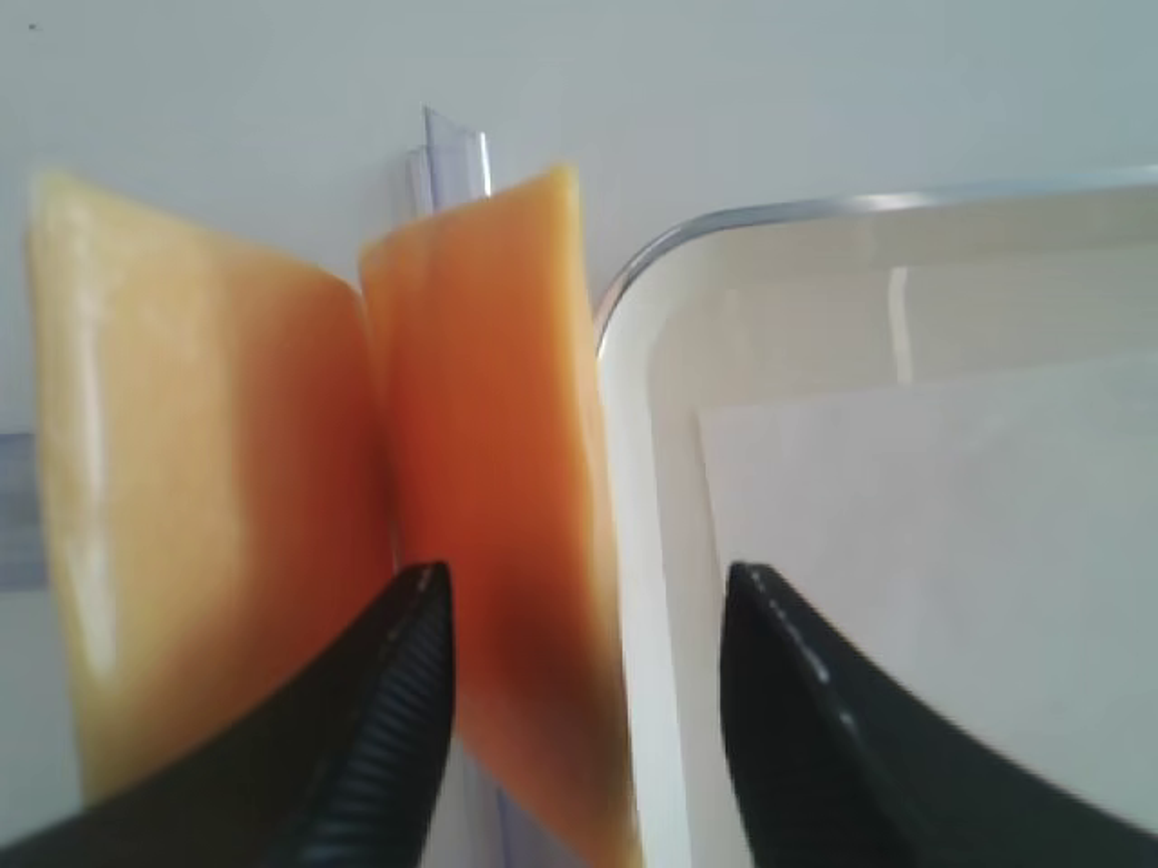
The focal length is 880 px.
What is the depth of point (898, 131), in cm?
17.2
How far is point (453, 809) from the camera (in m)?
0.192
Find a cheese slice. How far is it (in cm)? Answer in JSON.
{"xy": [476, 288], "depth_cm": 11.4}
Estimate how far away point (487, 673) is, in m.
0.127
